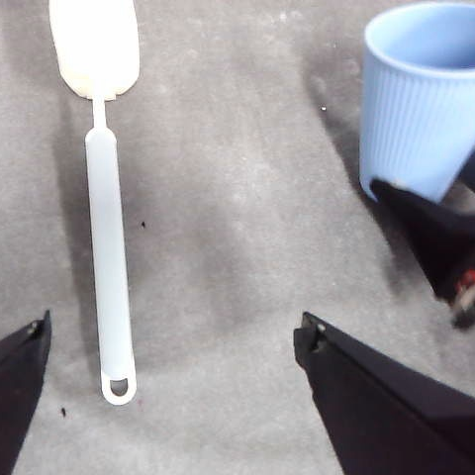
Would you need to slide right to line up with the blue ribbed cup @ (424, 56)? Yes.
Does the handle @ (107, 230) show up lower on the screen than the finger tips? No.
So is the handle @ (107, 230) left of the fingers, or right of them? Left.
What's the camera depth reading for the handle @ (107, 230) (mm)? ~268 mm.
